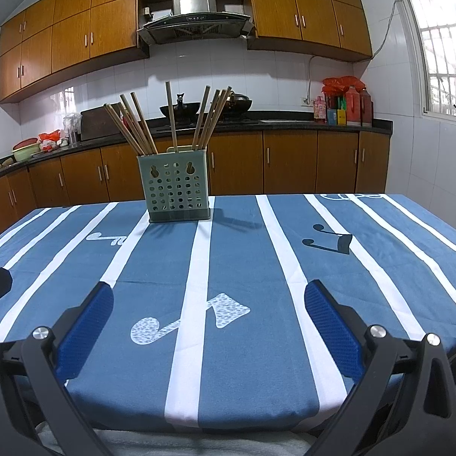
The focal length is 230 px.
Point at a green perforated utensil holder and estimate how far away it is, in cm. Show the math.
Location: (173, 178)
Edges: (143, 186), (207, 182)
Apparent span = √((207 - 143)² + (186 - 182)²) = 64 px
True span ≈ 12.8 cm
Distance = focal length × true span / apparent span = 230 × 12.8 / 64 = 46.0 cm
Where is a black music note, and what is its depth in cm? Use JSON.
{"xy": [343, 241], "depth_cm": 35.7}
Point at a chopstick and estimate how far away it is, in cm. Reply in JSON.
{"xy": [194, 142], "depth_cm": 40.1}
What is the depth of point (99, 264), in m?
0.345
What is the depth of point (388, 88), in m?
1.264
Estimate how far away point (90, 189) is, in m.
1.585
